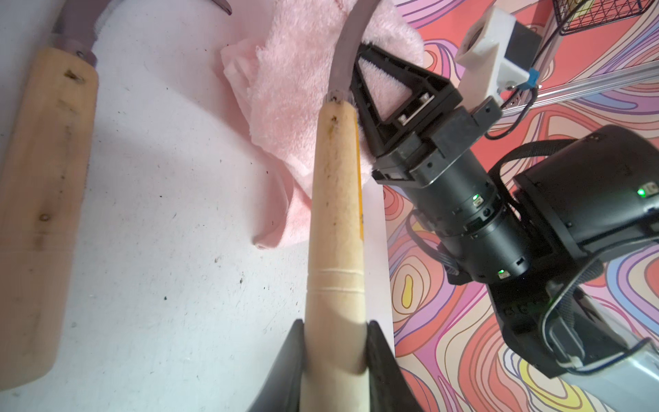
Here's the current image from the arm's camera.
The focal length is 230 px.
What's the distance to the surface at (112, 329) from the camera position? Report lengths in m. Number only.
0.120

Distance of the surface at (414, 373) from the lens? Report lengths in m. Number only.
0.664

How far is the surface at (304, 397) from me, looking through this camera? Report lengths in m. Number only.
0.062

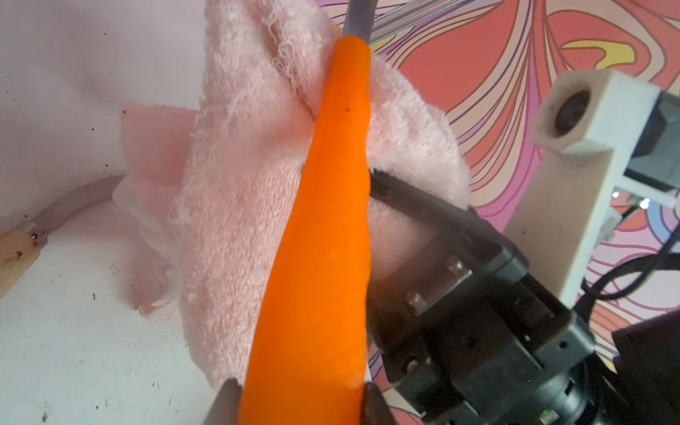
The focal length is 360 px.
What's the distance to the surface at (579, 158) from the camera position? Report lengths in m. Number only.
0.161

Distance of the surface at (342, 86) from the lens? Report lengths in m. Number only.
0.129

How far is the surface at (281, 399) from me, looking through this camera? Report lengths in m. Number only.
0.079

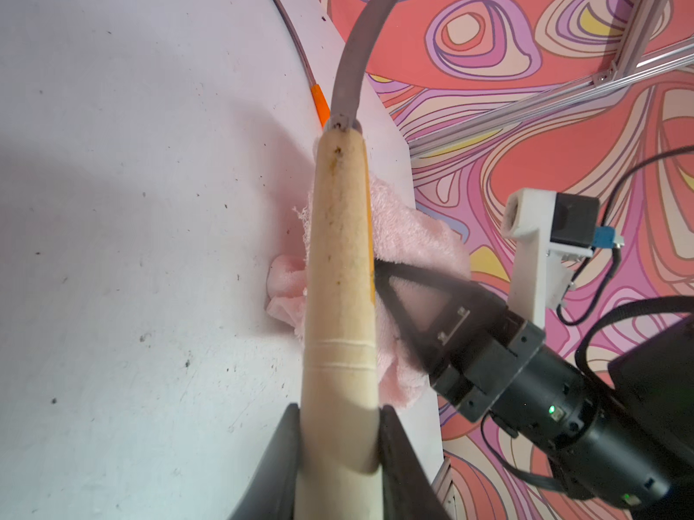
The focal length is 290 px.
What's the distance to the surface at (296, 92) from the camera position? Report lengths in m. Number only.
0.329

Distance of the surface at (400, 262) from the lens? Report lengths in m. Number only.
0.217

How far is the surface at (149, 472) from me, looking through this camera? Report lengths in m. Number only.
0.149

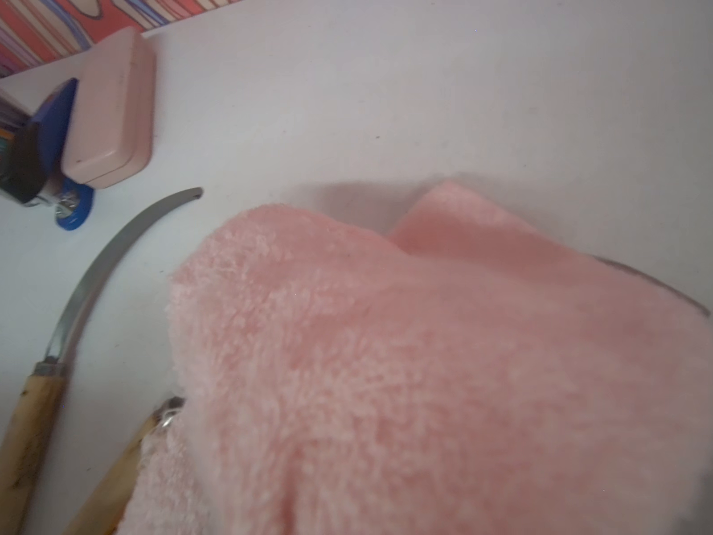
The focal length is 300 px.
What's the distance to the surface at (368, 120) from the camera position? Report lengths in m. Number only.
0.210

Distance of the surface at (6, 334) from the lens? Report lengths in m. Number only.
0.227

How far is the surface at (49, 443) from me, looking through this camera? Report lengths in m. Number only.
0.184

